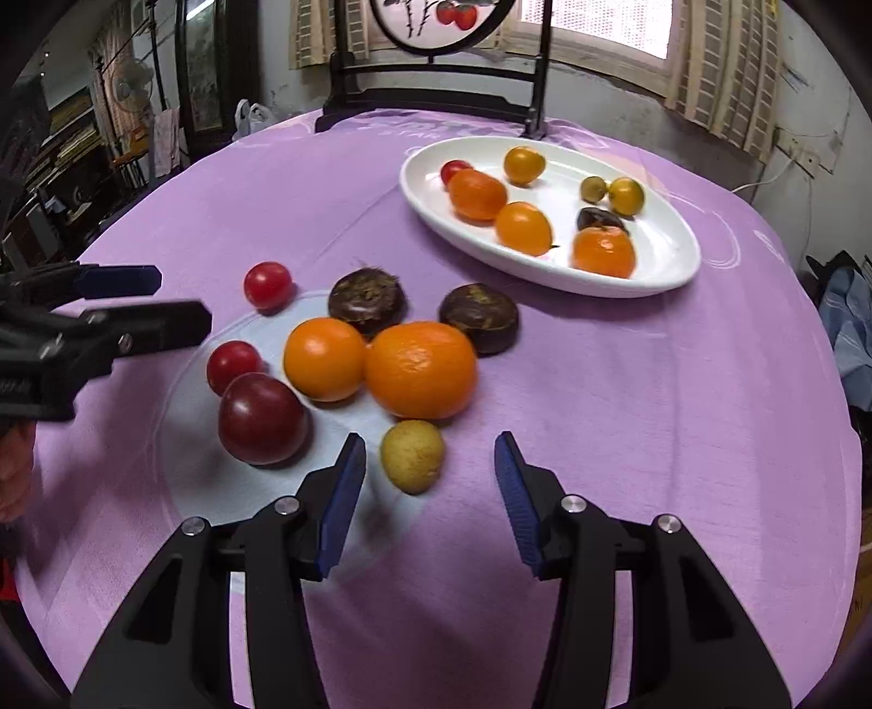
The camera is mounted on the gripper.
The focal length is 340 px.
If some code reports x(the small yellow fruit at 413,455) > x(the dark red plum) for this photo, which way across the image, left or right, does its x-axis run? Right
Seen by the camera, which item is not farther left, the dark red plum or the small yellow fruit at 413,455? The small yellow fruit
